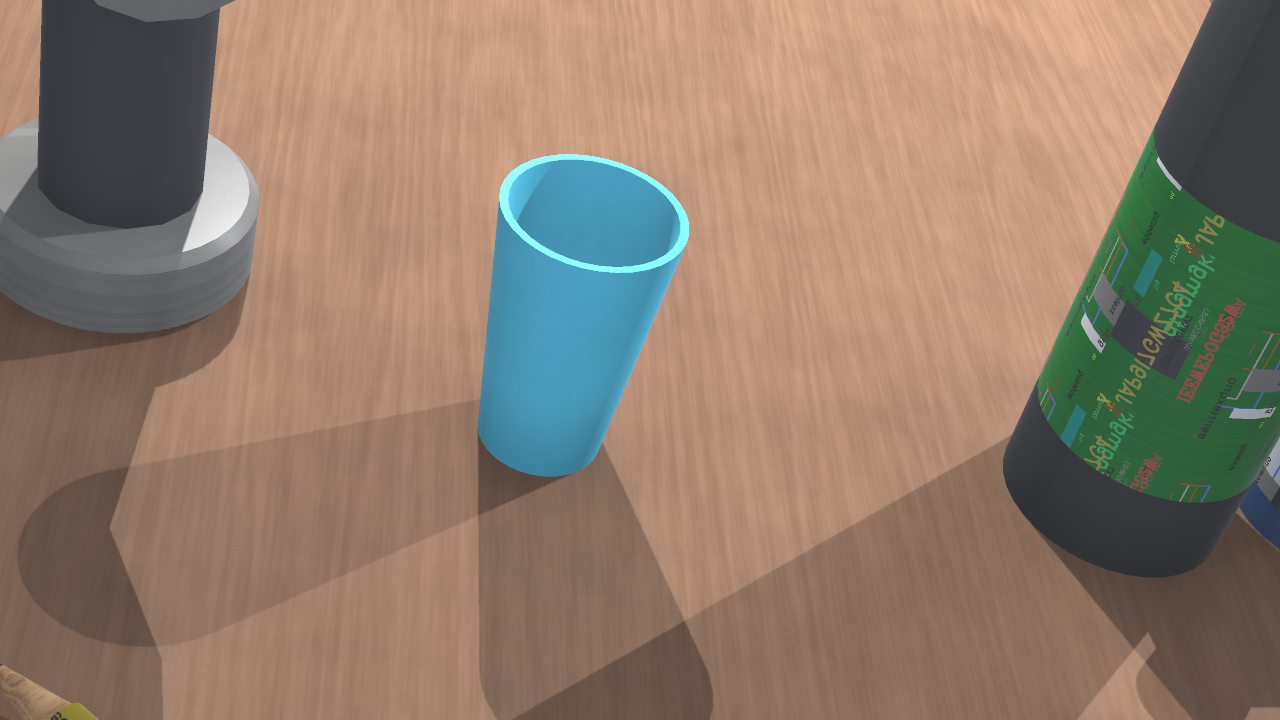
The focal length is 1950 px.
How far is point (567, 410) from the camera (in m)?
0.678
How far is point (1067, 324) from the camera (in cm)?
71.9
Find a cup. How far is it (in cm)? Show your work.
Location: (571, 307)
Endpoints: (569, 473), (599, 158)
Apparent size = sqrt((599 - 569)^2 + (473 - 158)^2) = 316 px
True size: about 11.3 cm
Depth = focal length * true size / apparent size = 1950 * 11.3 / 316 = 69.7 cm
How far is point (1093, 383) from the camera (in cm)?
69.9
